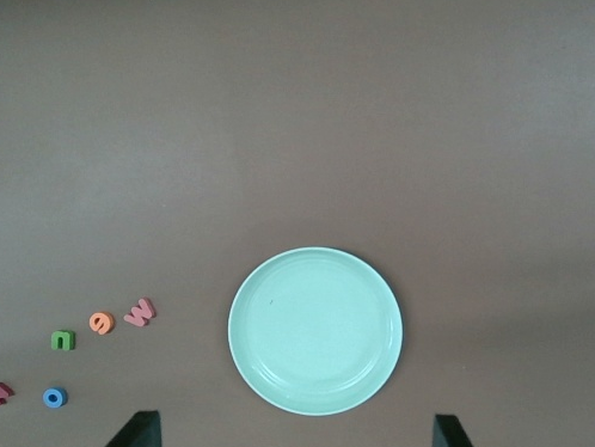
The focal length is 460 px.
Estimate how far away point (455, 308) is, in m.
0.541
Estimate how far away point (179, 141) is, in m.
0.526
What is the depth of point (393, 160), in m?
0.521
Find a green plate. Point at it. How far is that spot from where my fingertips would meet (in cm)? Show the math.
Where the fingertips would meet: pixel (301, 424), depth ≈ 16.4 cm
Green plate: pixel (314, 330), depth ≈ 54.6 cm
Forward = object depth − fingertip depth = 54.6 − 16.4 = 38.2 cm
Right of the fingertips ≈ -0.9 cm
Down from the fingertips ≈ 2.8 cm
Total distance = √(forward² + right² + down²) = √(38.2² + (-0.9)² + 2.8²) = 38.3 cm
